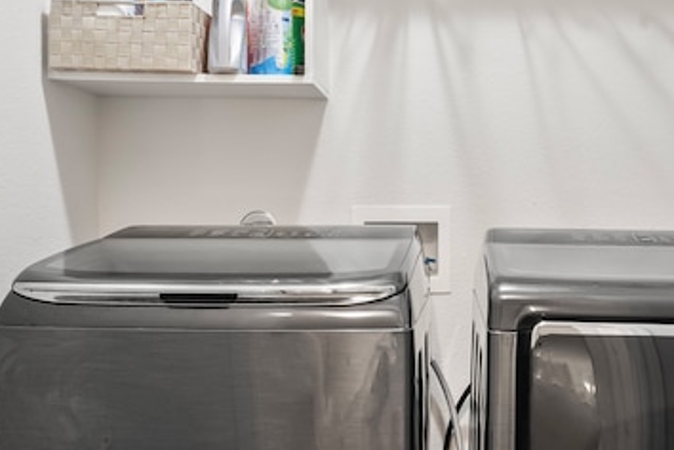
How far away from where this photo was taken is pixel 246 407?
94cm

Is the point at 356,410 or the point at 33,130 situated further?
the point at 33,130

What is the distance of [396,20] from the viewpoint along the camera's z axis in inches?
60.9

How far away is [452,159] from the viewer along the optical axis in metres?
1.55

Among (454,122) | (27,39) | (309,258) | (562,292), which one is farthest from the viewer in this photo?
(454,122)

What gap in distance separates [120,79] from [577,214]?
0.92 m

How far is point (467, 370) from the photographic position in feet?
5.12

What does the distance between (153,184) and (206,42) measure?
387mm

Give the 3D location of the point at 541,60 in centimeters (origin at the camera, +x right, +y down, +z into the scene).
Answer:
(43, -34, 152)

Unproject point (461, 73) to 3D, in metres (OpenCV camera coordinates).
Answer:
(0.26, -0.32, 1.54)

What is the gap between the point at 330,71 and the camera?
5.12 feet

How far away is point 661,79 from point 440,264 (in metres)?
0.60

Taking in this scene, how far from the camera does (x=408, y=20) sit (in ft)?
5.06

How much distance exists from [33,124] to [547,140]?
0.97m

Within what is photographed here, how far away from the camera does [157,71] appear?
1328mm

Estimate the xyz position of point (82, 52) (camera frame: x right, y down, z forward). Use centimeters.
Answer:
(-42, -29, 133)

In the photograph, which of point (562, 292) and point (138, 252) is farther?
point (138, 252)

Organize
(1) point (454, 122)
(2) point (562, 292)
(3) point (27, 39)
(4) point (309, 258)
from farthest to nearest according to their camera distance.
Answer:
(1) point (454, 122), (3) point (27, 39), (4) point (309, 258), (2) point (562, 292)

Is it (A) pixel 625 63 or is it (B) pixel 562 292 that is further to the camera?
(A) pixel 625 63

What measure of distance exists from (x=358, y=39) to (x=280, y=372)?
851 mm

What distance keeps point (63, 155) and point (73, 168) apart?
2.0 inches

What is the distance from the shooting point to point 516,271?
3.10 feet

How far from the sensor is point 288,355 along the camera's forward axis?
94 centimetres
